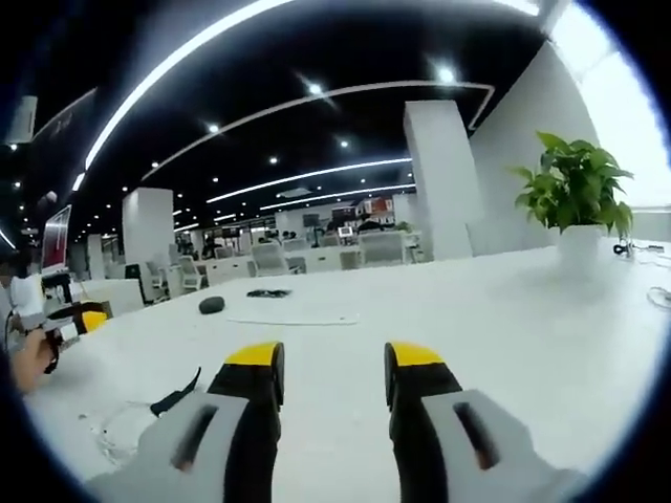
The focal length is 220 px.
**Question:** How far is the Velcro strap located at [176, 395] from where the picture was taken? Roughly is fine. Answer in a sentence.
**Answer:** From the lens, the Velcro strap located at [176, 395] is about 16 cm away.

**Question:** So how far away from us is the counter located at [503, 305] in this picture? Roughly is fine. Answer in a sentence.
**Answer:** From the lens, the counter located at [503, 305] is about 34 cm away.

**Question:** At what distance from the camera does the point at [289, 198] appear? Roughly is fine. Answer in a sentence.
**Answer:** The image puts the point at [289, 198] at a depth of 447 cm.

